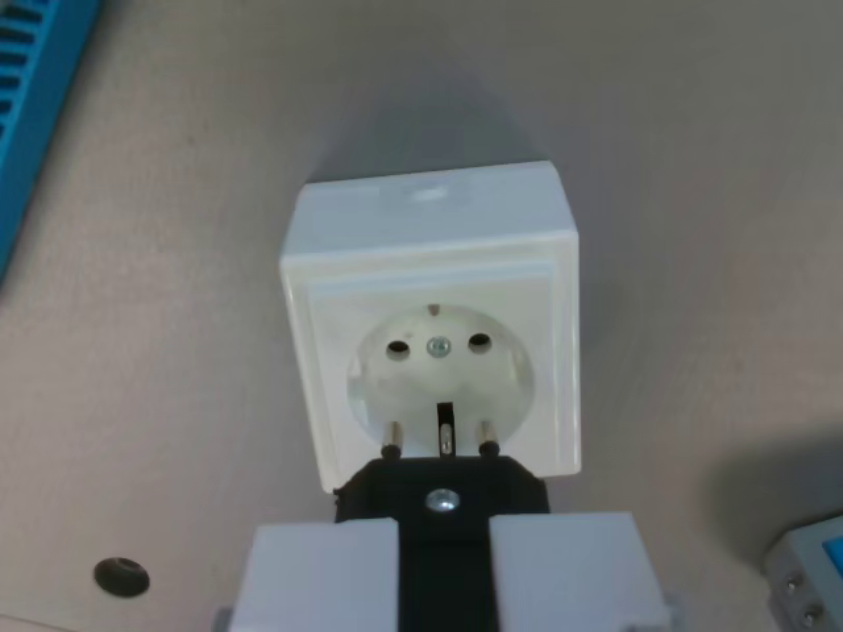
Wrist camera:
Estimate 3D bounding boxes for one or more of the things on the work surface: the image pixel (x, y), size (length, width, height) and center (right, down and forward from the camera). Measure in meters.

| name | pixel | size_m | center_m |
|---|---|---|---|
| white power socket | [408, 295] | [0.059, 0.058, 0.051] | [0.004, 0.000, 0.190] |

